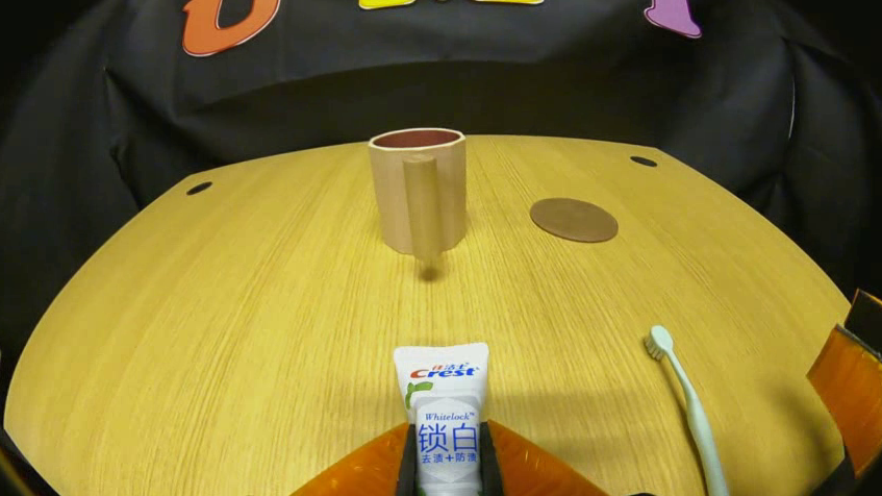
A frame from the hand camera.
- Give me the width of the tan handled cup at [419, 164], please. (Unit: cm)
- 7.1 centimetres
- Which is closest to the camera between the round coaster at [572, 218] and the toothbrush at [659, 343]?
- the toothbrush
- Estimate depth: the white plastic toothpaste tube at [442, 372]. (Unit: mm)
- 159 millimetres
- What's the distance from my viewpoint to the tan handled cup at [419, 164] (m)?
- 0.205 metres
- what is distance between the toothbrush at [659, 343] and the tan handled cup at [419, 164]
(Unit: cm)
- 20.9 centimetres
